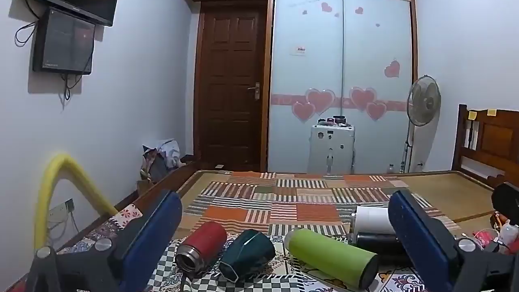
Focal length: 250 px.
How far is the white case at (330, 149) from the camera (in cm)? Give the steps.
Actual span ≈ 36.2 cm
Edges: (310, 148), (353, 151)
Apparent span = √((353 − 310)² + (151 − 148)²) = 43 px
Distance = focal length × actual span ÷ apparent span = 250 × 36.2 ÷ 43 = 210.5 cm
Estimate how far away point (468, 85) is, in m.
1.505
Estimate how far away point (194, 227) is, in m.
0.825
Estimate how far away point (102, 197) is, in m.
1.169
